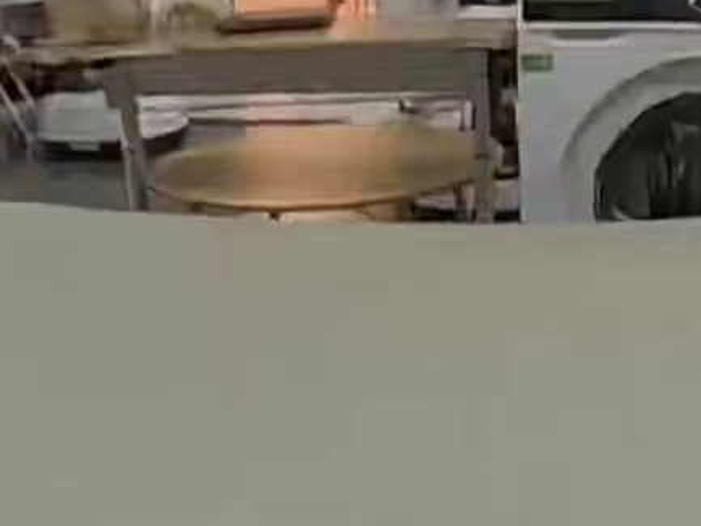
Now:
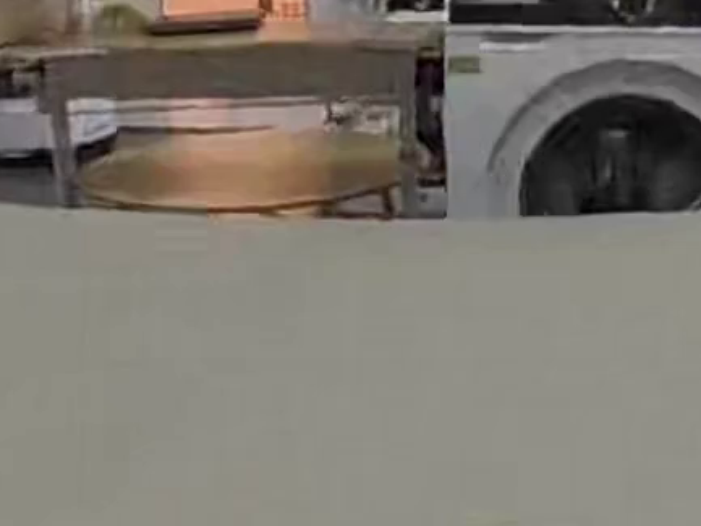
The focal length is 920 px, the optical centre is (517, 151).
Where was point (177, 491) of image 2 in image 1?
[239, 513]
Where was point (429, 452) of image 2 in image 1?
[497, 474]
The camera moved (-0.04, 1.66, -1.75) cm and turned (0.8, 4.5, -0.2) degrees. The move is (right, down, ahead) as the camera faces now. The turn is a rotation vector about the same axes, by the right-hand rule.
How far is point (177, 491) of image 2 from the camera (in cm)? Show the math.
Same point in image 1: (239, 513)
Lens distortion: too large to triangulate
Depth ≈ 47.0 cm
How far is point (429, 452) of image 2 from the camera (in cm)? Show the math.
Same point in image 1: (497, 474)
Lens distortion: too large to triangulate
Depth ≈ 52.4 cm
